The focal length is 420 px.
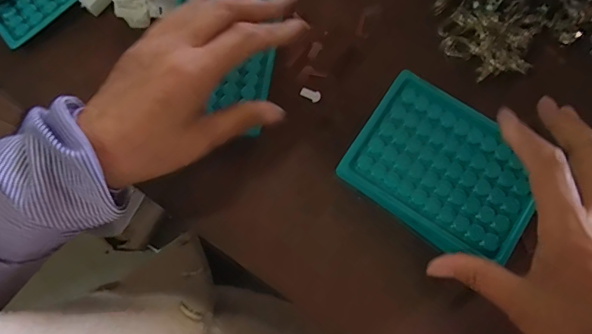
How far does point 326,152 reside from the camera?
0.351 m

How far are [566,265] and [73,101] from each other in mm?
305

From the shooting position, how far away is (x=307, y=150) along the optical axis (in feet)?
1.164

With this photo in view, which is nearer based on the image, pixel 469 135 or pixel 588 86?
pixel 469 135

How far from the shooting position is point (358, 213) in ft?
1.088

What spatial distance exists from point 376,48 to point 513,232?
18.8cm

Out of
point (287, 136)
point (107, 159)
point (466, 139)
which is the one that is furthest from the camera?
point (287, 136)

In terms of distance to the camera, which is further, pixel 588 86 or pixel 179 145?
pixel 588 86

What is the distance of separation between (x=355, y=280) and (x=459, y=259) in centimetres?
8.3

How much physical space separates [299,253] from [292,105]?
0.126m

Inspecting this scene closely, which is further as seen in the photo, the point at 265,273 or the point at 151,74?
the point at 265,273

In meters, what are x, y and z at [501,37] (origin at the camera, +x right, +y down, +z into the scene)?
(0.167, -0.105, 0.345)

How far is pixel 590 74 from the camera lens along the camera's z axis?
36.4cm

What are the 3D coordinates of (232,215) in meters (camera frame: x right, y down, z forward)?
(-0.052, 0.039, 0.347)

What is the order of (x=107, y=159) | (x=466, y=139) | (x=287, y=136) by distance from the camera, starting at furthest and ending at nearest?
(x=287, y=136)
(x=466, y=139)
(x=107, y=159)

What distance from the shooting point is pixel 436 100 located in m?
0.327

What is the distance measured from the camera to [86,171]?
24.1 cm

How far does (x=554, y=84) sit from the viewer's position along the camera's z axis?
14.69 inches

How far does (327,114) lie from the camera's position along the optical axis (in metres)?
0.362

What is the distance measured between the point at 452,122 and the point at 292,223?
0.147m

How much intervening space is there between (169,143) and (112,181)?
0.135 ft

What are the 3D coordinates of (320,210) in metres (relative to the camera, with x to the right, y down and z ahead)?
(0.019, 0.035, 0.340)

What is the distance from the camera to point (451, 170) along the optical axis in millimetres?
314
